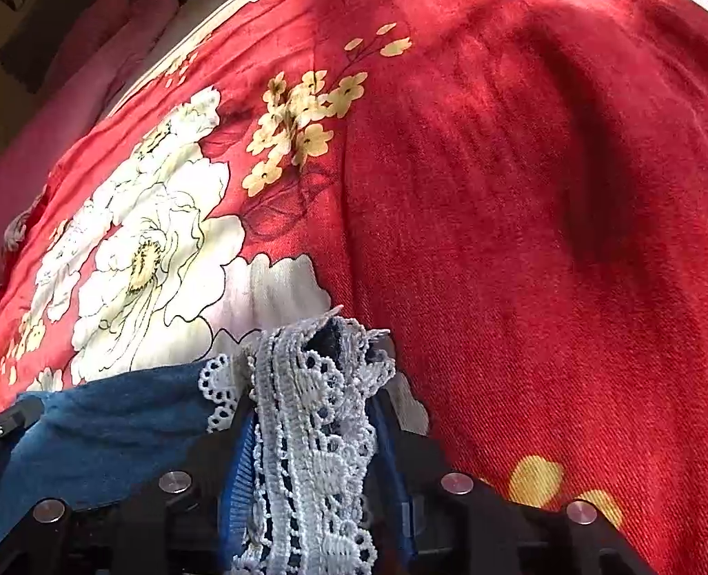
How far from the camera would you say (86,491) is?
0.153m

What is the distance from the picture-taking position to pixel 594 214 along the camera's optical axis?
0.105m

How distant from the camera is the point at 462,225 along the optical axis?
0.414ft

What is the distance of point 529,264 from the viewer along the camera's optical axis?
111 mm

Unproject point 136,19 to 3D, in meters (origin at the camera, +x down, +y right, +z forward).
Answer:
(-0.842, -0.647, 0.988)

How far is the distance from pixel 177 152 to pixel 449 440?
0.290m

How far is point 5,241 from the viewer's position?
21.67 inches

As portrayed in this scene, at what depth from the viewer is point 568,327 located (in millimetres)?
99

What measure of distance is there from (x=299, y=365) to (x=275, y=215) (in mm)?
96

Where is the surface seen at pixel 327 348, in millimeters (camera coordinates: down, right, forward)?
(16, -7, 111)

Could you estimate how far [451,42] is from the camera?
0.552 ft

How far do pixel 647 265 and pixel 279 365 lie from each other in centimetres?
10.0

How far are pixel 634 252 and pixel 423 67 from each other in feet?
0.408

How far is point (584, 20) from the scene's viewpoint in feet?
0.415

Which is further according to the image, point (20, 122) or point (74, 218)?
point (20, 122)

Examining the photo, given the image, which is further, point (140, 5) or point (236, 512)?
point (140, 5)

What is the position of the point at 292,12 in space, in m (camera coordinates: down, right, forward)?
(-0.260, -0.052, 0.335)

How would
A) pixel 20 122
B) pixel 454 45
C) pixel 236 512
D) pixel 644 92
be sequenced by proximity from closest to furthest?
pixel 236 512
pixel 644 92
pixel 454 45
pixel 20 122

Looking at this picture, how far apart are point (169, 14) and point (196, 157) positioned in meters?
1.190

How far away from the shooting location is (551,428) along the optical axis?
0.090 metres

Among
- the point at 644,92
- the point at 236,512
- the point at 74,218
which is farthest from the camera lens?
the point at 74,218

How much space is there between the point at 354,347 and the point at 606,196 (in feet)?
0.275

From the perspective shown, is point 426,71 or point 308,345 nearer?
point 308,345
